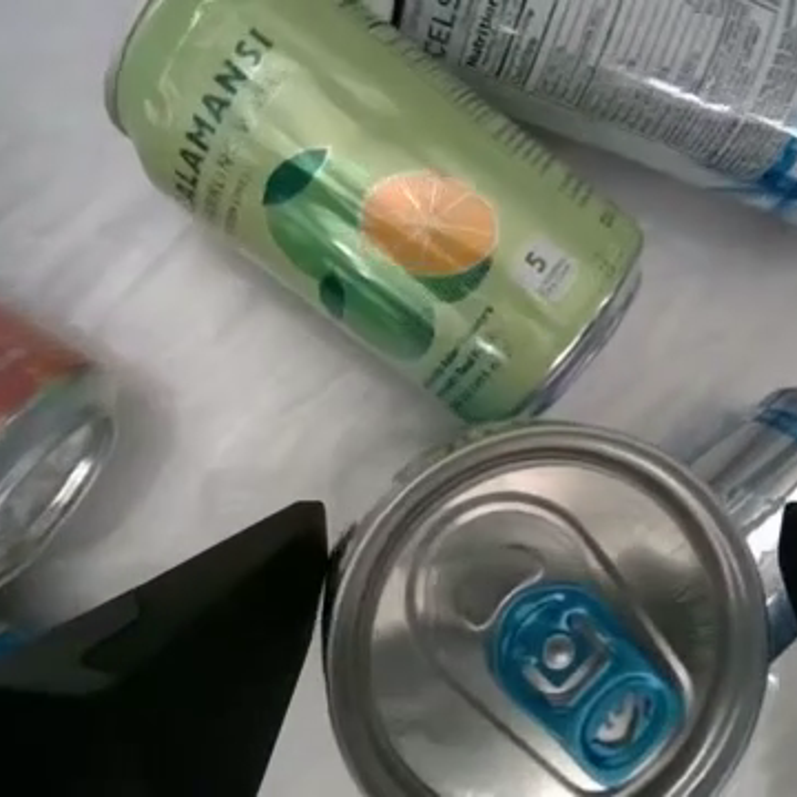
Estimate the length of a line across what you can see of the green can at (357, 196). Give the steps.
Actual span ≈ 6.0 cm
Edges: (288, 287), (449, 78)
Apparent span = √((449 - 288)² + (287 - 78)²) = 264 px
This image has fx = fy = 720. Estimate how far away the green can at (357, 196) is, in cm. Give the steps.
Depth = focal length × actual span / apparent span = 720 × 6.0 / 264 = 16.4 cm
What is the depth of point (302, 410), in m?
0.210
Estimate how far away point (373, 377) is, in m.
0.214
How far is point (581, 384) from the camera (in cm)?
22.7
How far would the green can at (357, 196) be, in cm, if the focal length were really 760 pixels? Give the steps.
Depth = focal length × actual span / apparent span = 760 × 6.0 / 264 = 17.3 cm
